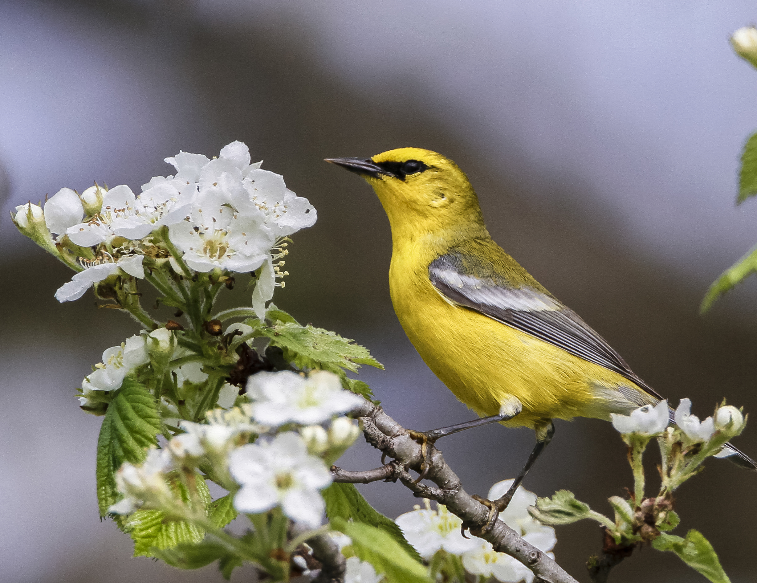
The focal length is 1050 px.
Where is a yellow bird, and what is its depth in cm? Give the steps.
Pixel: (490, 308)
Edges: (360, 160), (753, 469)
Span in pixels = √((753 − 360)² + (469 − 160)²) = 500 px
Actual span ≈ 12.6 cm
Depth = focal length × actual span / span in pixels = 1050 × 12.6 / 500 = 26.5 cm
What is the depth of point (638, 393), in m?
0.264
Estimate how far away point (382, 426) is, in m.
0.189
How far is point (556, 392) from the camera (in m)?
0.257
